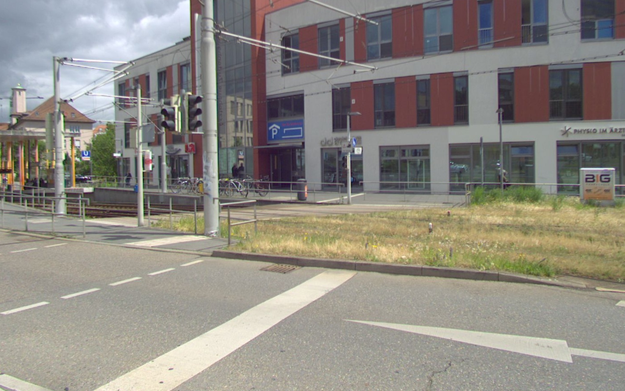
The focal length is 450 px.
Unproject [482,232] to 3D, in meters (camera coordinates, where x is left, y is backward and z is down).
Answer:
(-3.78, -10.16, 0.78)

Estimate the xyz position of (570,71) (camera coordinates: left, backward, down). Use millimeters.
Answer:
(-13406, -23355, -6277)

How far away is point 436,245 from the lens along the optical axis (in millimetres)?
9129

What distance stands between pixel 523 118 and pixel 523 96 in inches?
44.7

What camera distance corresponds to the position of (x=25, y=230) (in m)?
12.2

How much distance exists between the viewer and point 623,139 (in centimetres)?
2324

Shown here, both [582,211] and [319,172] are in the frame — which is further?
[319,172]

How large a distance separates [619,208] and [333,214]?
10.1m

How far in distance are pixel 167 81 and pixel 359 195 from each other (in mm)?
23395

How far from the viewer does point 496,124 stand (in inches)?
956

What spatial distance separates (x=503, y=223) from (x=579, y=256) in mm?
4999

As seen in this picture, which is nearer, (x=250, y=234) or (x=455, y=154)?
(x=250, y=234)

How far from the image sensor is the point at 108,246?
9.44 metres

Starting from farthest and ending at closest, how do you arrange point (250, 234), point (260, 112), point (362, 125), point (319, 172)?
point (260, 112) > point (319, 172) > point (362, 125) > point (250, 234)

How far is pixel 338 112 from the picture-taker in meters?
28.2

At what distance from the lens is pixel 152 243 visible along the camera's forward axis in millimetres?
9659

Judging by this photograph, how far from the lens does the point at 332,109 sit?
1113 inches

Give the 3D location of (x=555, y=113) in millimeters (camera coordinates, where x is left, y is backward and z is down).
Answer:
(-12758, -23661, -4198)

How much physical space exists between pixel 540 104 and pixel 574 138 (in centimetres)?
239

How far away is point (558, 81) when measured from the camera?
23.4m

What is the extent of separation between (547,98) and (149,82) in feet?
111

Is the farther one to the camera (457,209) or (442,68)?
(442,68)

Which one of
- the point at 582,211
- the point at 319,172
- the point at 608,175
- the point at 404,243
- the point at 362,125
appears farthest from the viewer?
the point at 319,172
